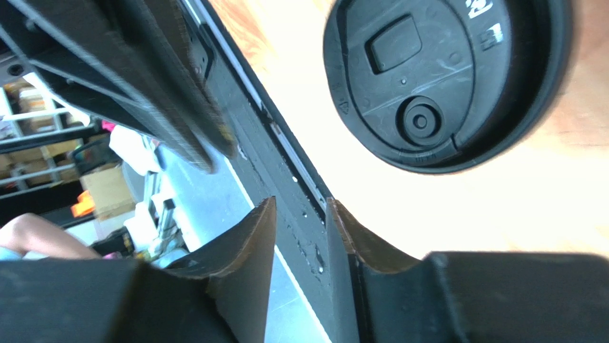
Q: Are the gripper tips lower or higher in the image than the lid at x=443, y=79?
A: Lower.
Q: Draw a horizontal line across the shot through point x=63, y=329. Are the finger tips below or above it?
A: Above.
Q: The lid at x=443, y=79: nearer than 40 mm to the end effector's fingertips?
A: No.
